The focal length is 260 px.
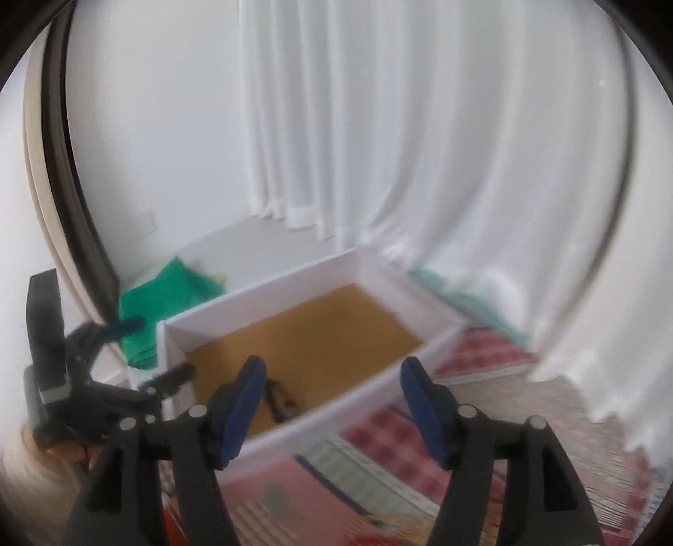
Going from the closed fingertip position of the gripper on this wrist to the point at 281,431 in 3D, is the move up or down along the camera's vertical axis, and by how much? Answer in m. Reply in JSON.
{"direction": "down", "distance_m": 0.134}

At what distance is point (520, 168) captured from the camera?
13.05 inches

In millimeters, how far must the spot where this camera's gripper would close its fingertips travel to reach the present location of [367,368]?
341

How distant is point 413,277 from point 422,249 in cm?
8.0

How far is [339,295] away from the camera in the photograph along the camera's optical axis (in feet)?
1.99

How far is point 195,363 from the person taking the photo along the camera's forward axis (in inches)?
18.02

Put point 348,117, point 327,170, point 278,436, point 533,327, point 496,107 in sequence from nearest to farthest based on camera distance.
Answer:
point 278,436 < point 496,107 < point 533,327 < point 348,117 < point 327,170

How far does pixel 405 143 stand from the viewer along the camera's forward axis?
46.9 centimetres

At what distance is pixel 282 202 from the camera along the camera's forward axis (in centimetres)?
91.4

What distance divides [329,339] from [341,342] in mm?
24

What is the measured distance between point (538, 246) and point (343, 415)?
468 millimetres

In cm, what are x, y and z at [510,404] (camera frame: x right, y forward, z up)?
(32.3, 35.1, -20.9)

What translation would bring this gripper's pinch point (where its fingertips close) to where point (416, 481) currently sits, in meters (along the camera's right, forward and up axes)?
(0.121, 0.152, -0.241)

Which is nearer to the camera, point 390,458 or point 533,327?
point 390,458

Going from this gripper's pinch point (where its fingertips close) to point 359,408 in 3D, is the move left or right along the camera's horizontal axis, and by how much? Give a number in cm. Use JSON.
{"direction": "right", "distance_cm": 3.7}

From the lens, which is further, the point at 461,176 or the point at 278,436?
the point at 461,176

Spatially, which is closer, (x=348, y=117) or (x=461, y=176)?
(x=461, y=176)

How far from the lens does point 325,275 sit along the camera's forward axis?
0.57 metres

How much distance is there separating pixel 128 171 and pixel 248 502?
0.97 m

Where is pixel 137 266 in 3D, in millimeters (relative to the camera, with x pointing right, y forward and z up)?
(-745, 783, 89)

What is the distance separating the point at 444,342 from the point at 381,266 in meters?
0.22

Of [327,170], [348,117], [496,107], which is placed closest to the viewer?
[496,107]

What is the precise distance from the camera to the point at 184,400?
0.34 m

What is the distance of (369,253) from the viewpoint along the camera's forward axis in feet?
1.86

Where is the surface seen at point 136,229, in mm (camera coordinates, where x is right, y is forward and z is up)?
(-709, 721, 218)

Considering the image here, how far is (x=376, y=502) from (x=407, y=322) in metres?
0.35

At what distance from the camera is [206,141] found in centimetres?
75.8
